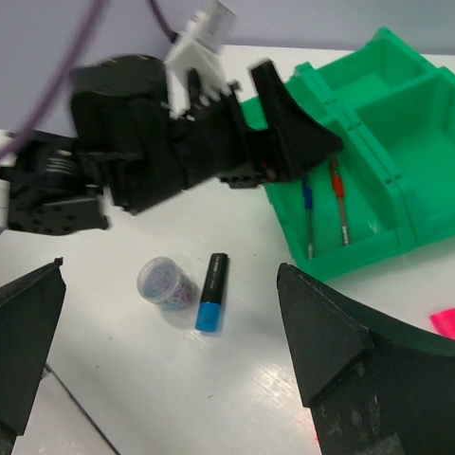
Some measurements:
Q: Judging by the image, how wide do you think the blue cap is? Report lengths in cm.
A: Roughly 3 centimetres.
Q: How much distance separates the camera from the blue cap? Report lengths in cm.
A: Roughly 44 centimetres.
